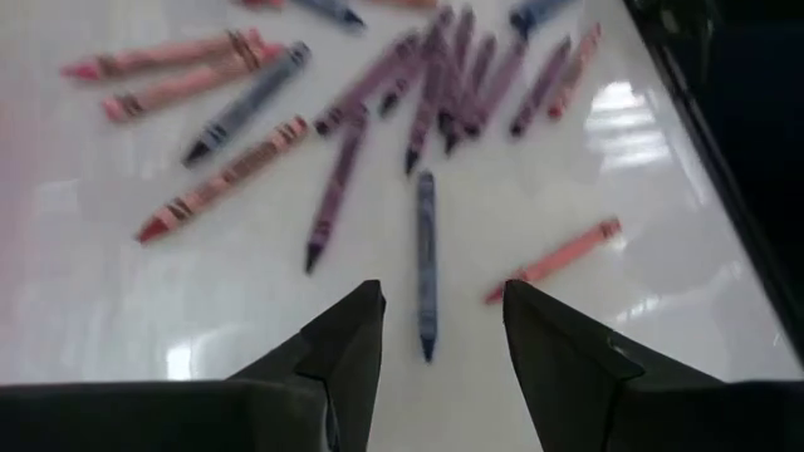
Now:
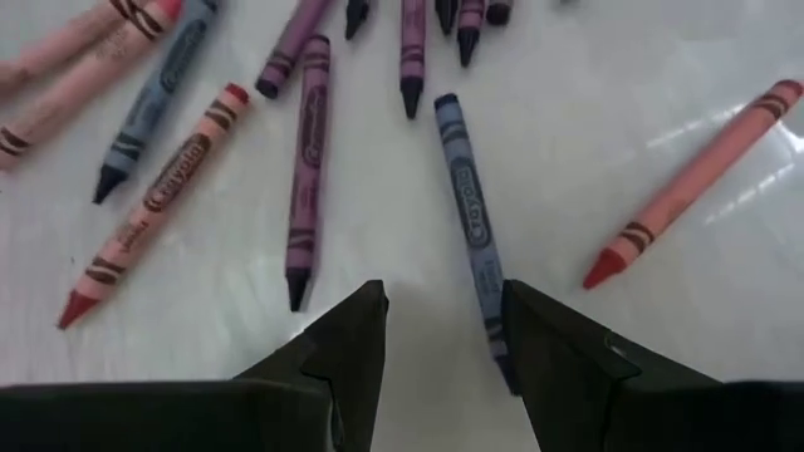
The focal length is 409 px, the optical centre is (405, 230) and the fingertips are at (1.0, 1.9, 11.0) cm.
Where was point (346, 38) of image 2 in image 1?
[378, 113]
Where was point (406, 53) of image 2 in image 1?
[413, 135]
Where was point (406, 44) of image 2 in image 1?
[414, 129]
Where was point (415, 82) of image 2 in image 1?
[414, 154]
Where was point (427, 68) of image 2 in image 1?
[423, 148]
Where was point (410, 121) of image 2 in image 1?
[406, 176]
